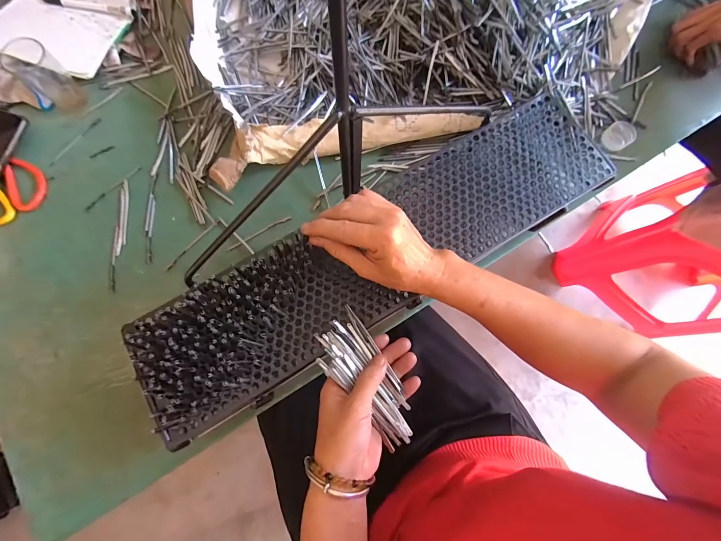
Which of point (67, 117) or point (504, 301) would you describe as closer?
point (504, 301)

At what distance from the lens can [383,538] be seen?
1.107 ft

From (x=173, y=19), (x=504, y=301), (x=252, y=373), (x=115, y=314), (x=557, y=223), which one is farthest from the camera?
(x=557, y=223)

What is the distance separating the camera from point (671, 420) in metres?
0.220

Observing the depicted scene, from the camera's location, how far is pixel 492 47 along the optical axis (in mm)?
459

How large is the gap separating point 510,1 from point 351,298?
48.6cm

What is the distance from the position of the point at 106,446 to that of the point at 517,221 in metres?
0.586

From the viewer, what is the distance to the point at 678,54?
1.771ft

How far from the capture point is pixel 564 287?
1.079 metres

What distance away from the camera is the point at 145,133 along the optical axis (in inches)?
19.46

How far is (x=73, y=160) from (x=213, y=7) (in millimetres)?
350

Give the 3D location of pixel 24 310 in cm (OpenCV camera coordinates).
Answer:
(-45.2, 5.3, 42.0)

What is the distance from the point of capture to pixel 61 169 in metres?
0.483

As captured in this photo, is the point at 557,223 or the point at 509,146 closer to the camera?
the point at 509,146

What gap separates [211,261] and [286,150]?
196mm

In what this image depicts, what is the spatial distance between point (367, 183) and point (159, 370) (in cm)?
35.6

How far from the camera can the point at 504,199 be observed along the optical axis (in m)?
0.380

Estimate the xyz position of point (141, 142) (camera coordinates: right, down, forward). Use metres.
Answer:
(-0.346, -0.202, 0.492)

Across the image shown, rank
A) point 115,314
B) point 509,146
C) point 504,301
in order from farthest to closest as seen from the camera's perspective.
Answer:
point 115,314 > point 509,146 > point 504,301

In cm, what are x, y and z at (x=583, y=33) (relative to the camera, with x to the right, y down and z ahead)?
(35.6, -37.7, 49.7)

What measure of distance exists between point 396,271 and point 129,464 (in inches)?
16.66

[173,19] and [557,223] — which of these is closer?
[173,19]

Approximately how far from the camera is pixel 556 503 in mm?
236
